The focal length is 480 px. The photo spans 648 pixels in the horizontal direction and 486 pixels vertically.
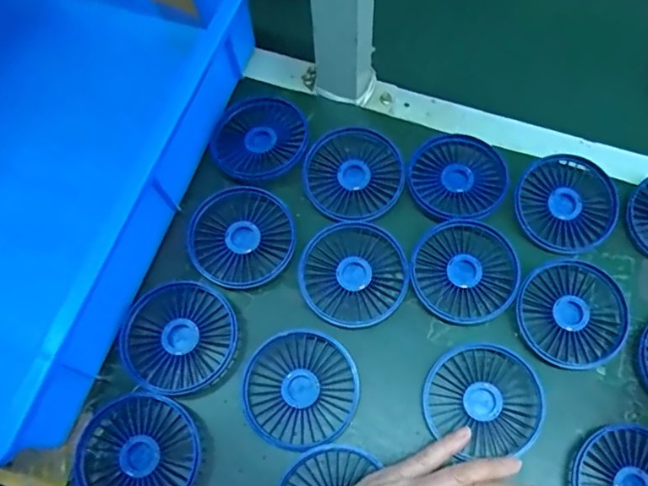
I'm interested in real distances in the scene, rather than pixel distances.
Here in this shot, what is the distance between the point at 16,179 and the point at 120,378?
0.263 metres

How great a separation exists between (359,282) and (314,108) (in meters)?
0.186

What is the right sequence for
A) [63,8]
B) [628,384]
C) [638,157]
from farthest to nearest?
[63,8], [638,157], [628,384]

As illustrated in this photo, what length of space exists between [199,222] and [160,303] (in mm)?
75

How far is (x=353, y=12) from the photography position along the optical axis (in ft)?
1.285

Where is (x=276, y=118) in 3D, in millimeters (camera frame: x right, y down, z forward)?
(-41, -111, 457)

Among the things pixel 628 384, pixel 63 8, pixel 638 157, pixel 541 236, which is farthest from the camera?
pixel 63 8

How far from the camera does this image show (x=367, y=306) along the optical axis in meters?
0.387

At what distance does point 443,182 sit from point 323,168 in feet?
0.350

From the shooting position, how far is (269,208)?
1.381 ft

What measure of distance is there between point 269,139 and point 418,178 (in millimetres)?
141

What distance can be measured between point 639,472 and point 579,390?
0.069 meters

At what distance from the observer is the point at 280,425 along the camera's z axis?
13.97 inches

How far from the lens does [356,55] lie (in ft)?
1.401

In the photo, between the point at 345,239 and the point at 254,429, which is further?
the point at 345,239

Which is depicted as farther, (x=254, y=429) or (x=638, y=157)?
(x=638, y=157)

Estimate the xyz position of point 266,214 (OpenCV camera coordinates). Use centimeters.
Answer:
(-4.7, -2.3, 42.2)

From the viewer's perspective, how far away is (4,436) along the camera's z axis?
28.7 centimetres

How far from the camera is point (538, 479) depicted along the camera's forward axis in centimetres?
31.7

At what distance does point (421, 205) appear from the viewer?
0.417 metres

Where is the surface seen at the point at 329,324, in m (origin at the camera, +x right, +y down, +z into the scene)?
(0.005, 0.066, 0.382)

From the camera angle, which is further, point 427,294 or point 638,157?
point 638,157

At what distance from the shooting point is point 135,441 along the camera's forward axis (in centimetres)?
34.9
